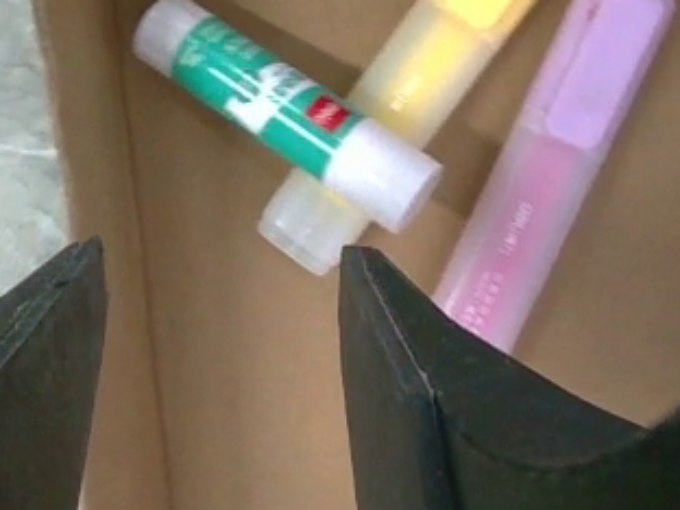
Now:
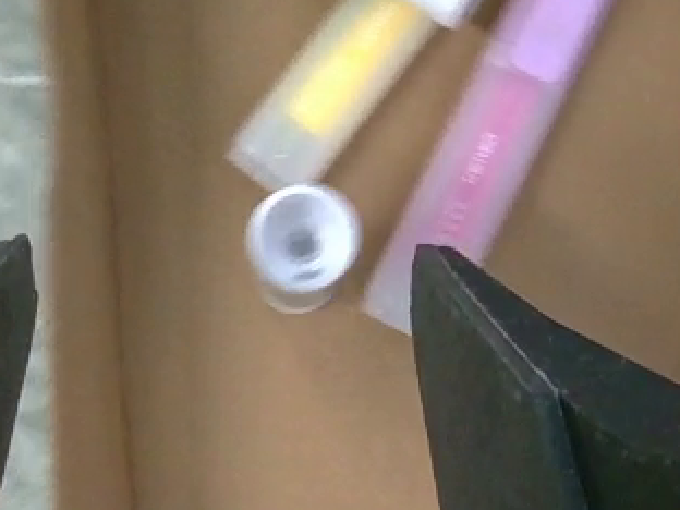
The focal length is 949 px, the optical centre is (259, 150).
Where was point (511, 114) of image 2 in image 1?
[546, 183]
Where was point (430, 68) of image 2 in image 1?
[462, 136]
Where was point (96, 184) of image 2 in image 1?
[128, 261]
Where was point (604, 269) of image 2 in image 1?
[651, 330]
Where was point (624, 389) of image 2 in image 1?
on the gripper
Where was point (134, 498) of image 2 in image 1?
out of view
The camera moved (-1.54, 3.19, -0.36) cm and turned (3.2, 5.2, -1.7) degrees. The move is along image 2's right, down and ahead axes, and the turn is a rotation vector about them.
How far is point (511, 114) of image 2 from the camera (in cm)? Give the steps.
In image 1: (546, 183)
Lens distortion: small
Corrected for the turn = (546, 183) rotated by (-3.2, -5.2, 1.7) degrees = (453, 242)
Parallax in y = 242 - 114 = 128 px
Pixels from centre = 242 - 150 = 92 px
Depth = (focal length * move down - pixels from centre * move ahead) / parallax = (949 * 3.19 - 92 * (-0.36)) / 128 = (3027.31 - (-33.12)) / 128 = 3060.43 / 128 = 23.9 cm
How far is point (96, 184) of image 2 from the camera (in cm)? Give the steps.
In image 1: (128, 261)
Lens distortion: small
Corrected for the turn = (128, 261) rotated by (-3.2, -5.2, 1.7) degrees = (33, 312)
Parallax in y = 312 - 184 = 128 px
Pixels from centre = 312 - 150 = 162 px
Depth = (focal length * move down - pixels from centre * move ahead) / parallax = (949 * 3.19 - 162 * (-0.36)) / 128 = (3027.31 - (-58.32)) / 128 = 3085.63 / 128 = 24.1 cm
